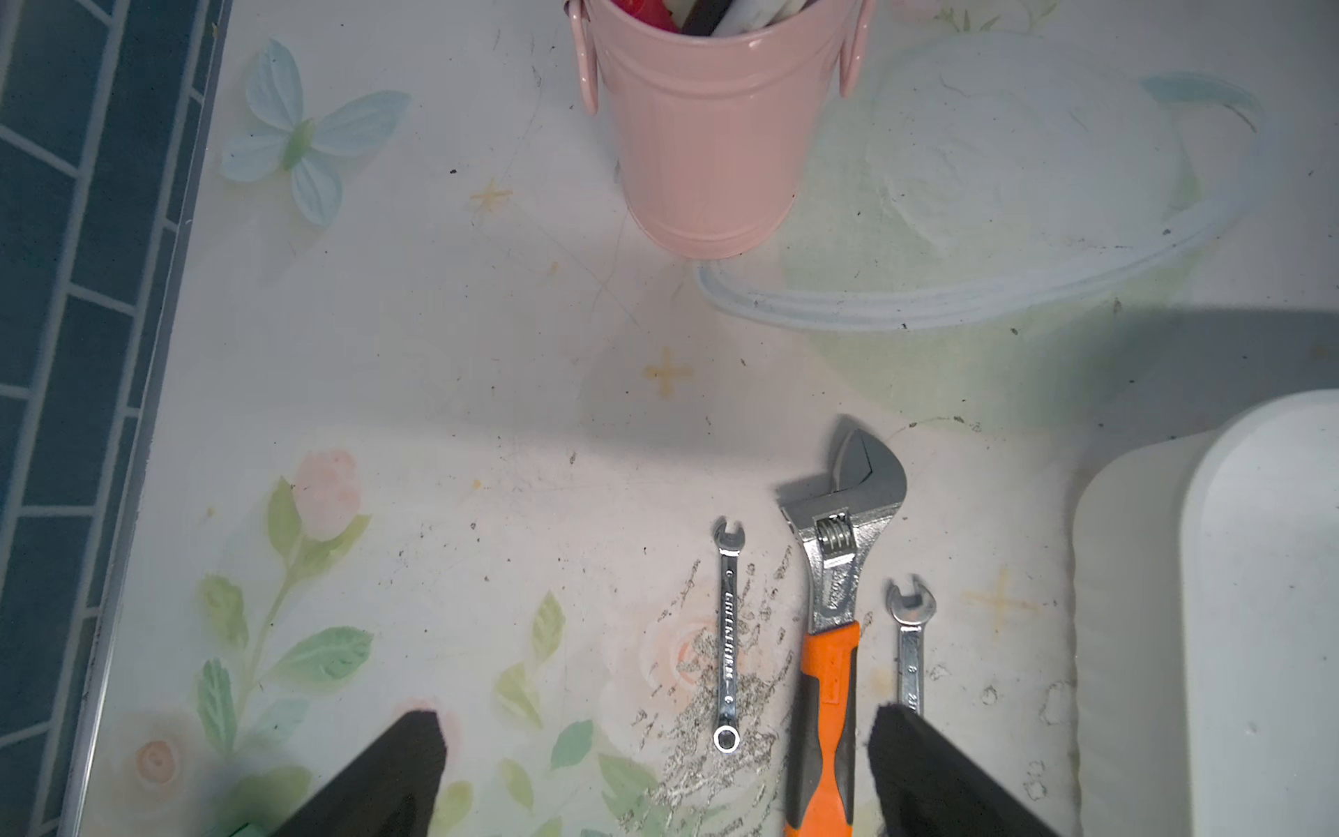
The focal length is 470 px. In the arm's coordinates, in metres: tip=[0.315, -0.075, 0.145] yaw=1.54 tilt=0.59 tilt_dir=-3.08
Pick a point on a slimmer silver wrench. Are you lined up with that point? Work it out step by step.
Slimmer silver wrench: at (727, 542)
Going straight down, the gripper lands at: (673, 591)
Offset right in the picture ≈ 0.027 m
Offset up in the picture ≈ 0.022 m
Picture right, in the arm's axes = (cos(yaw), sin(yaw)) = (cos(1.54), sin(1.54)) = (0.031, 1.000)
Picture up, in the arm's axes = (-sin(yaw), cos(yaw)) = (-1.000, 0.031)
Move = offset right × picture right + offset up × picture up = 0.027 × (0.031, 1.000) + 0.022 × (-1.000, 0.031) = (-0.021, 0.028) m
New position = tip + move = (0.315, -0.075) + (-0.021, 0.028) = (0.294, -0.047) m
Length of the move = √((-0.021)² + 0.028²) = 0.035 m
Lined up (within 0.02 m)? 0.035 ≥ 0.02, so no
